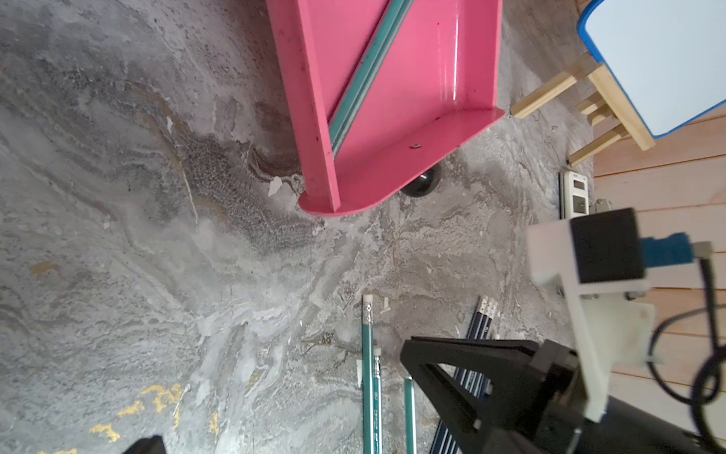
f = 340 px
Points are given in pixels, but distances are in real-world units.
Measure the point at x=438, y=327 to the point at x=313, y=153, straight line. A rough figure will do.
About 0.20 m

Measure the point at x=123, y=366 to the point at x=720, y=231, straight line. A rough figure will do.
About 0.76 m

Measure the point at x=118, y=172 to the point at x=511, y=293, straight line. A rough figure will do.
About 0.38 m

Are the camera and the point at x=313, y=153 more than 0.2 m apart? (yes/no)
No

